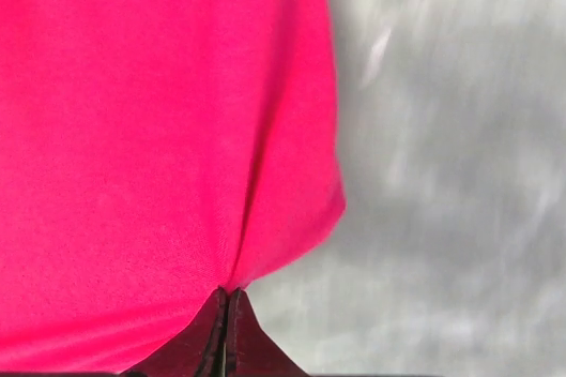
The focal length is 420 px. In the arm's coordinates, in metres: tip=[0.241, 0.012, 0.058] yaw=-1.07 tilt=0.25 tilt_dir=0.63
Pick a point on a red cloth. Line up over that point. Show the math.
Red cloth: pixel (113, 154)
Spot straight below the gripper: (235, 242)
Offset right in the image ≈ -0.048 m
Offset up in the image ≈ 0.035 m
Image right, in the arm's axes = (cos(yaw), sin(yaw)) = (cos(-1.07), sin(-1.07)) = (0.480, -0.877)
Image up, in the arm's axes = (-sin(yaw), cos(yaw)) = (0.877, 0.480)
Move = offset right × image right + offset up × image up = -0.048 × (0.480, -0.877) + 0.035 × (0.877, 0.480) = (0.008, 0.059) m
Goal = tip + move = (0.241, 0.012) + (0.008, 0.059) = (0.249, 0.071) m
Length of the move = √(0.008² + 0.059²) = 0.060 m
Lined up before moving (within 0.02 m)? 0.060 ≥ 0.02, so no
